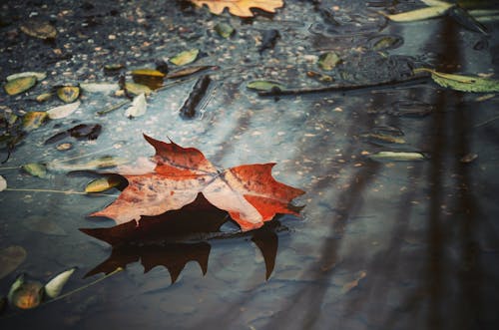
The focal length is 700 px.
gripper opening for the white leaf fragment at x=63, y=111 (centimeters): 1.0
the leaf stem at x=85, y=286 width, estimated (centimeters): 0.2
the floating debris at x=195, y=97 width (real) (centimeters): 1.1
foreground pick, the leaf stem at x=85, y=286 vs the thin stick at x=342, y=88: leaf stem
